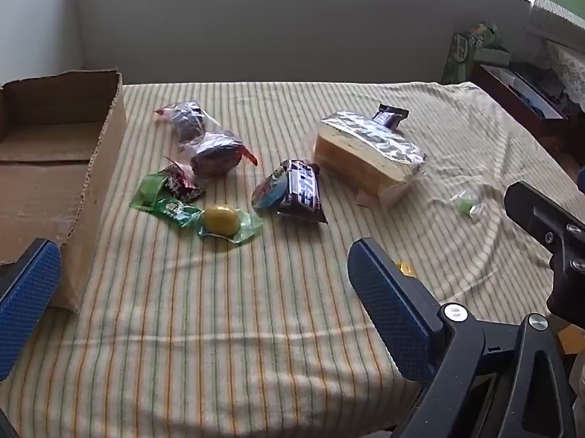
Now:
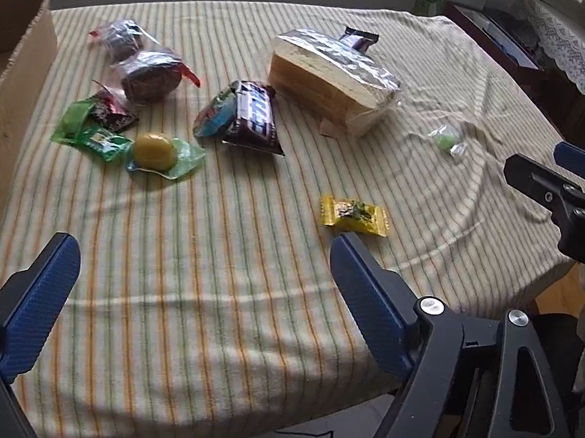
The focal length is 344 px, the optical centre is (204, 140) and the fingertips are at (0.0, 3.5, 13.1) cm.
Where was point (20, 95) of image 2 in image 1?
[105, 166]
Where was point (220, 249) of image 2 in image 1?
[275, 299]
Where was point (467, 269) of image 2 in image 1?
[480, 311]
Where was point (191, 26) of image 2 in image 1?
[245, 107]
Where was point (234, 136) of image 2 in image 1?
[286, 207]
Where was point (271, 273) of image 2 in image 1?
[316, 317]
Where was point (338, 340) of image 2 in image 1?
[369, 368]
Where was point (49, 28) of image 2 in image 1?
[121, 105]
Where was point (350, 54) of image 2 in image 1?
[382, 133]
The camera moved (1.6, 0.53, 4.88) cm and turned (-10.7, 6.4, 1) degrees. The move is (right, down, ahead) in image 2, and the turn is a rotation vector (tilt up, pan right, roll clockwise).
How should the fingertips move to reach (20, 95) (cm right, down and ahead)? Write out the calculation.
In image 1: (105, 166)
Lens distortion: too large to triangulate
Depth ≈ 21.0 cm
Right of the camera ≈ -12.6 cm
Down from the camera ≈ -3.1 cm
From the fingertips = (right, down, depth) - fingertips = (-12.6, -3.1, 21.0) - (0.0, 3.5, 13.1) = (-12.6, -6.6, 7.9) cm
Between the fingers? no
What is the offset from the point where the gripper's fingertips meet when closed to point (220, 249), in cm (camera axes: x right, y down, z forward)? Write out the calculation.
In image 1: (275, 299)
Lens distortion: too large to triangulate
Depth ≈ 17.7 cm
Right of the camera ≈ 0.8 cm
Down from the camera ≈ 5.8 cm
From the fingertips = (right, down, depth) - fingertips = (0.8, 5.8, 17.7) - (0.0, 3.5, 13.1) = (0.8, 2.3, 4.6) cm
Between the fingers? no
